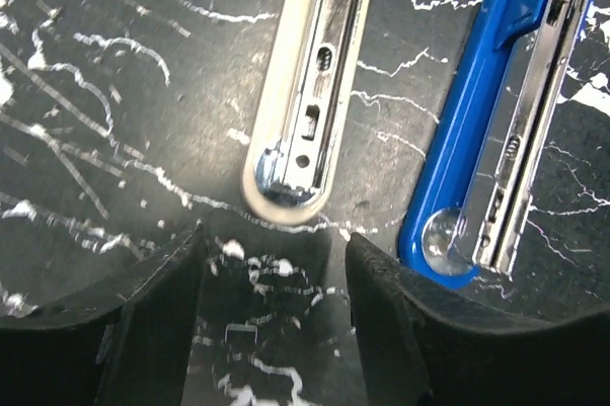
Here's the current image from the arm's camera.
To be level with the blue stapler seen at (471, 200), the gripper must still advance one centimetre.
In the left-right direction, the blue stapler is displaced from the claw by seven centimetres right.
